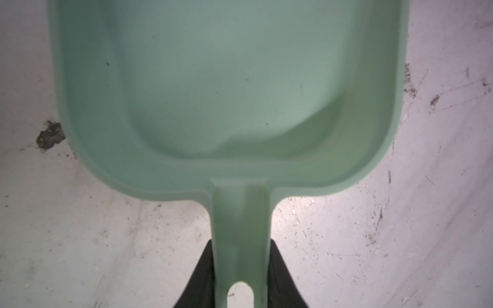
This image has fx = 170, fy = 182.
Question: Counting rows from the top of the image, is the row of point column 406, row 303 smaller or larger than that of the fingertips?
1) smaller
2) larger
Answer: 2) larger

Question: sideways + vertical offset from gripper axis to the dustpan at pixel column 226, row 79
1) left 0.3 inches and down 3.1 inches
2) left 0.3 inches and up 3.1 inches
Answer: 2) left 0.3 inches and up 3.1 inches

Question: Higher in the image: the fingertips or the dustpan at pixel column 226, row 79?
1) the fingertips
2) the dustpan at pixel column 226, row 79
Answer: 2) the dustpan at pixel column 226, row 79

